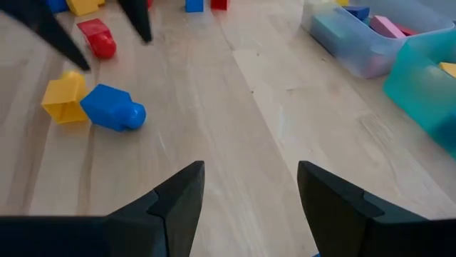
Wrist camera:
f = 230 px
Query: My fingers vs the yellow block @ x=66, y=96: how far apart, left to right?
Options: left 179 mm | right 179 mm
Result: left 179 mm
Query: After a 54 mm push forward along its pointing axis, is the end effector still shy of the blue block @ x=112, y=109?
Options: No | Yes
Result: Yes
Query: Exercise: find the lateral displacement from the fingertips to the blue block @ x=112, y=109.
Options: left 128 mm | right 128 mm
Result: left 128 mm
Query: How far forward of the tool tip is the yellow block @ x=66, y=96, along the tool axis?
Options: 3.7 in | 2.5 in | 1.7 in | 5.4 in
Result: 5.4 in
